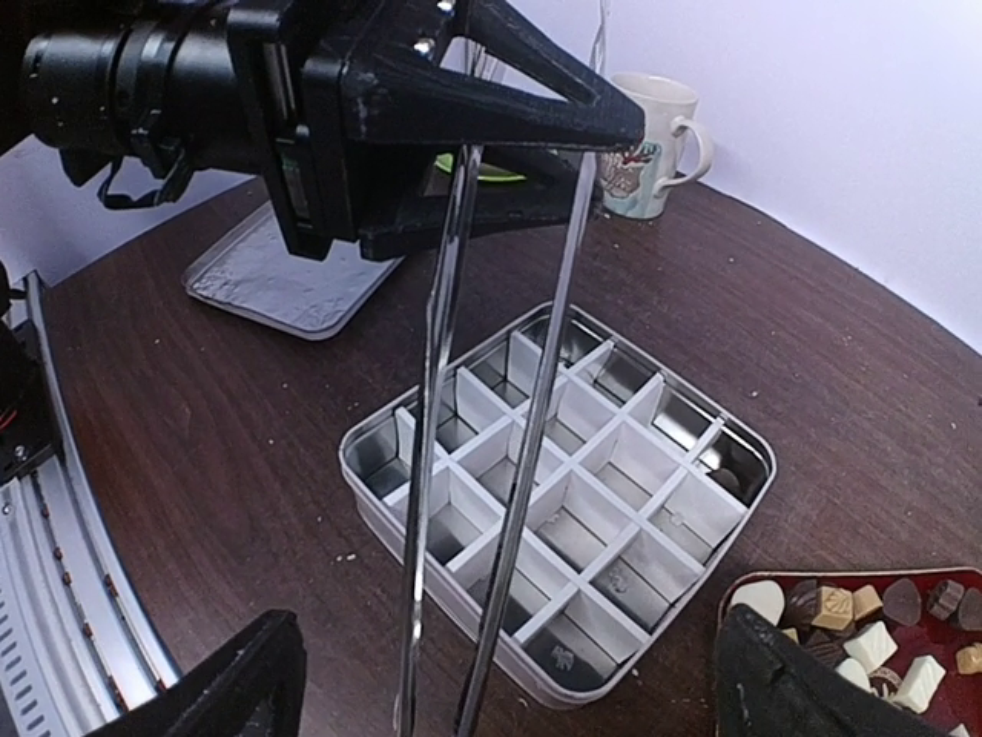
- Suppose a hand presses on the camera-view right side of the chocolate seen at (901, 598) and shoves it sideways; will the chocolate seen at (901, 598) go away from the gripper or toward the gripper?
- toward the gripper
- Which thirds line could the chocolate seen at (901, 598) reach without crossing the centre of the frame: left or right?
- right
